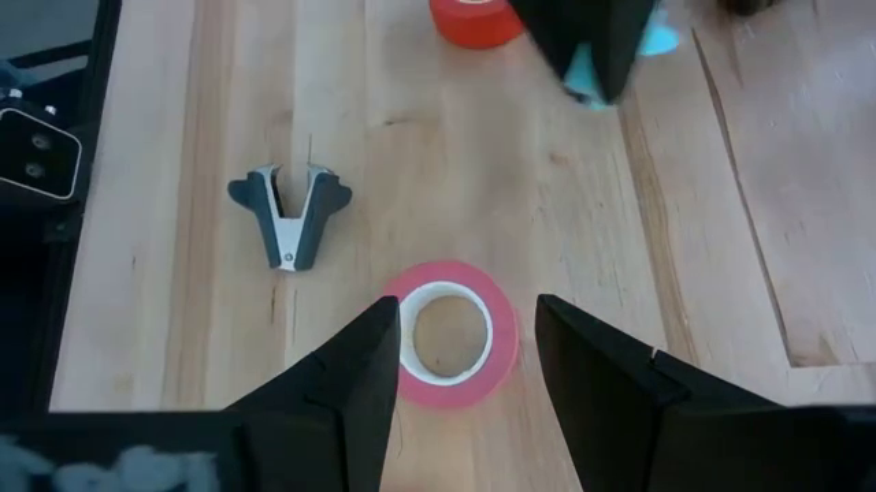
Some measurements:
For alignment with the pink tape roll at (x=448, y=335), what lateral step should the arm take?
I'd say 0.5 centimetres to the left.

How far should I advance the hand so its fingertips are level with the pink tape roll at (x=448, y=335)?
Roughly 8.5 centimetres.

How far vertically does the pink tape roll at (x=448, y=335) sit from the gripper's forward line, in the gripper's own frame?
Moving 5.7 centimetres down aligns it.

